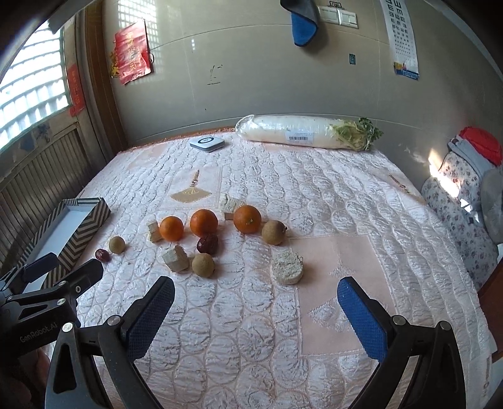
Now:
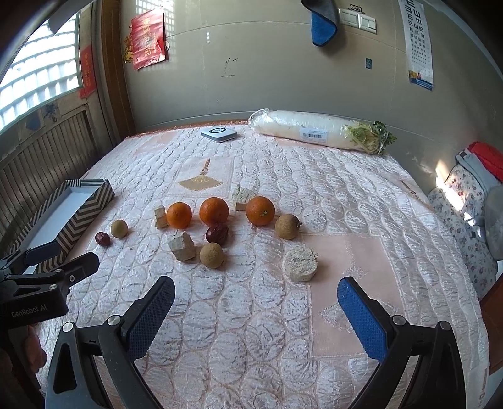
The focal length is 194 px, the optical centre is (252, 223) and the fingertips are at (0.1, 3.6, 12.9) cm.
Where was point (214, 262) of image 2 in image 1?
[205, 271]
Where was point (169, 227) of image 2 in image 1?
[163, 241]
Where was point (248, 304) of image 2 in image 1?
[239, 309]
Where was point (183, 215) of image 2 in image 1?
[175, 228]
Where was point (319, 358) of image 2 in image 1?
[309, 357]
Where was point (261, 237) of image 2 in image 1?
[249, 244]
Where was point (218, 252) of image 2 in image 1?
[208, 262]
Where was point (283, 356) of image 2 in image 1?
[274, 356]
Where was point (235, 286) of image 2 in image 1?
[226, 293]
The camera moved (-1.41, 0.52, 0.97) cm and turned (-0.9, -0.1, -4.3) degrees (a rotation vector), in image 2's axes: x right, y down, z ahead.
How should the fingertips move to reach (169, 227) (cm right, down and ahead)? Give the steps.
Match in image 1: (163, 241)
Lens distortion: small
Without the rotation = (163, 241) rotated by (0.9, 0.1, 4.3) degrees = (163, 231)
Parallax in x = 163 - 169 = -6 px, too small to triangulate
Depth by eye ≈ 22.9 cm
Right of the camera ≈ -10.5 cm
Down from the camera ≈ 0.5 cm
From the fingertips = (right, down, depth) - fingertips = (-10.5, 0.5, 22.9) - (0.1, 3.6, 12.9) = (-10.6, -3.1, 10.0) cm
Between the fingers? no
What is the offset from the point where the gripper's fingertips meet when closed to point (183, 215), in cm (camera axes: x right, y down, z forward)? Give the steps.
Match in image 1: (175, 228)
Lens distortion: small
Without the rotation = (175, 228) rotated by (0.9, 0.1, 4.3) degrees = (175, 219)
Parallax in x = 175 - 183 = -8 px, too small to triangulate
Depth by eye ≈ 21.4 cm
Right of the camera ≈ -7.9 cm
Down from the camera ≈ -1.0 cm
From the fingertips = (right, down, depth) - fingertips = (-7.9, -1.0, 21.4) - (0.1, 3.6, 12.9) = (-8.0, -4.6, 8.5) cm
Between the fingers? no
